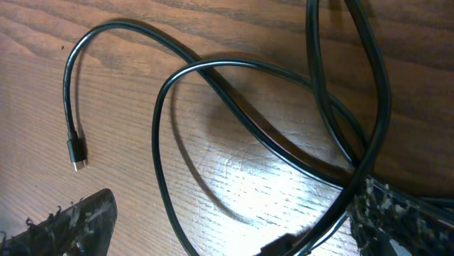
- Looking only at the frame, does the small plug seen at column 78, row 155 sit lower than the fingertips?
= no
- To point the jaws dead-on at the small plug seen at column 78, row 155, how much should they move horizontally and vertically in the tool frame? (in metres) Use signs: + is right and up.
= -0.117, -0.025
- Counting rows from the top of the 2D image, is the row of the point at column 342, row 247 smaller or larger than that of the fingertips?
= larger
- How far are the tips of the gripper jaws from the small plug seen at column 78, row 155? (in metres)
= 0.145
